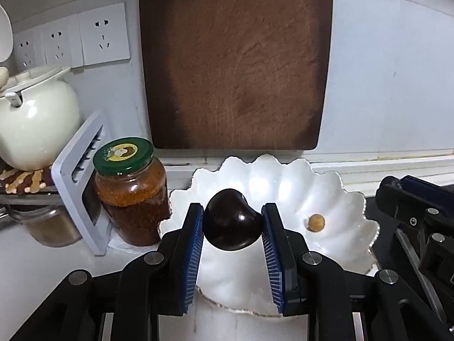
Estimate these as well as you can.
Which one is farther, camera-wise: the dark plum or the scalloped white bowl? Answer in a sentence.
Given the dark plum and the scalloped white bowl, the farther one from the lens is the scalloped white bowl.

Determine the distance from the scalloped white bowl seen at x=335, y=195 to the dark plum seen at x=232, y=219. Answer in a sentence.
The actual distance between the scalloped white bowl and the dark plum is close to 316 mm.

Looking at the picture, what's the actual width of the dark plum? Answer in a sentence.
A gripper closing on the dark plum needs an opening of about 28 mm.

